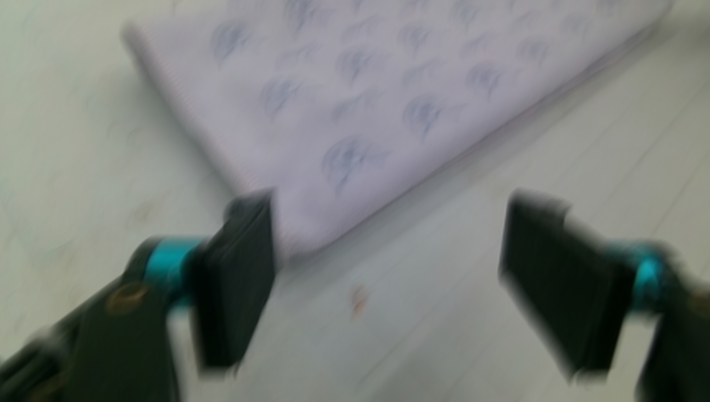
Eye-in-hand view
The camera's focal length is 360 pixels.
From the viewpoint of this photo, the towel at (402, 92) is 8.2 in away.
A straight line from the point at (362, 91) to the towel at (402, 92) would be 0.9 in long.
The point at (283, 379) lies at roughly 5.2 in from the camera.
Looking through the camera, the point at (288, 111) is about 7.6 in away.
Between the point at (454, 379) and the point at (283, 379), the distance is 2.5 in.
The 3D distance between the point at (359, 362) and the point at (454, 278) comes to 2.1 in.
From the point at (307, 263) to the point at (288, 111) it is 3.3 in.
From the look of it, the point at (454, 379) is 5.3 in from the camera.
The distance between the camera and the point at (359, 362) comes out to 5.4 in.
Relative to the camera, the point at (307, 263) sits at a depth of 6.2 in.
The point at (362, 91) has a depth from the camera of 8.2 in.
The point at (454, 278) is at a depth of 6.2 in.
